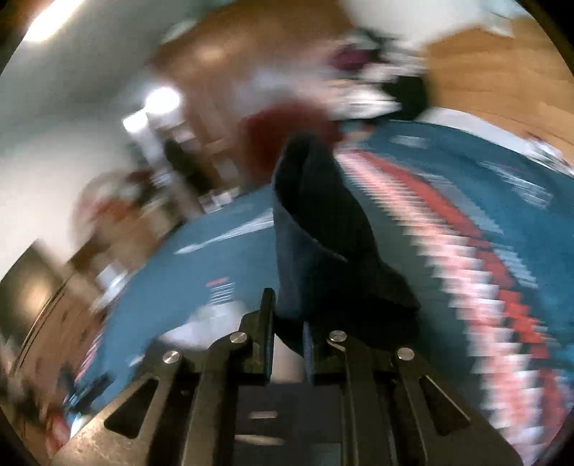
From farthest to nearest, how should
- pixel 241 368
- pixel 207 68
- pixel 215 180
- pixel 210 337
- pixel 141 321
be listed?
pixel 215 180 > pixel 207 68 > pixel 141 321 > pixel 210 337 > pixel 241 368

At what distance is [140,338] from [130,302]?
1.096 ft

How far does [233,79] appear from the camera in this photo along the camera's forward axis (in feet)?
4.621

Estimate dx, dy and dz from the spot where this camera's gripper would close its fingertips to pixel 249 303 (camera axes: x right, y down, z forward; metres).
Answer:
(-0.079, 0.114, 0.357)

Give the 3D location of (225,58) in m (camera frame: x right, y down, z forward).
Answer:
(-0.480, -1.496, 1.305)

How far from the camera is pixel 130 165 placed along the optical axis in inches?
75.42

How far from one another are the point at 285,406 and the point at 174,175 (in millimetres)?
2376

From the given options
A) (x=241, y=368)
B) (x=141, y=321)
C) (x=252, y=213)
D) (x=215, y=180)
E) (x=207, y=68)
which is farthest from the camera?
(x=215, y=180)

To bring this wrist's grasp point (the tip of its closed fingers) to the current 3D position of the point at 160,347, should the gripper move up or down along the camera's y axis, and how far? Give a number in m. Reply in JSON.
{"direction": "down", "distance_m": 0.266}

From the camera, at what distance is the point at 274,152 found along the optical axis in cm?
122.0

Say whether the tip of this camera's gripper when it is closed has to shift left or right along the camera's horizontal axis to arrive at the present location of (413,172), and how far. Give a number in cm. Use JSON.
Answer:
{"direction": "right", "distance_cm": 31.1}

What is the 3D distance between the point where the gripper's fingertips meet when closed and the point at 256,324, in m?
0.046

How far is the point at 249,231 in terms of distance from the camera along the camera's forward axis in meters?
0.787

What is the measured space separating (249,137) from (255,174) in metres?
0.240

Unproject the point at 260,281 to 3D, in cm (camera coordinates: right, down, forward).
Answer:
(-5.6, 10.7, 53.4)

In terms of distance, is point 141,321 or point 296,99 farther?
point 296,99

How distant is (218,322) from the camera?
18.71 inches

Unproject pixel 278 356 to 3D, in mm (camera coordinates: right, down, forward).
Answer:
(-7, 207, 343)

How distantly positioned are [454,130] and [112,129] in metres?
2.952

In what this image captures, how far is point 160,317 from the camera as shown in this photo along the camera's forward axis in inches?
23.41

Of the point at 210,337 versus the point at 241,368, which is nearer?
the point at 241,368

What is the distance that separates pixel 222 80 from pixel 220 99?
0.560 ft

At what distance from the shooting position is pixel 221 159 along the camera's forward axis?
181.3 cm

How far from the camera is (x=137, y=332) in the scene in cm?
57.7

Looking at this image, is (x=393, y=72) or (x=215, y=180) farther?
(x=215, y=180)

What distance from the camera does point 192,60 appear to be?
132.2 centimetres

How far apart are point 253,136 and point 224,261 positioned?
0.866 meters
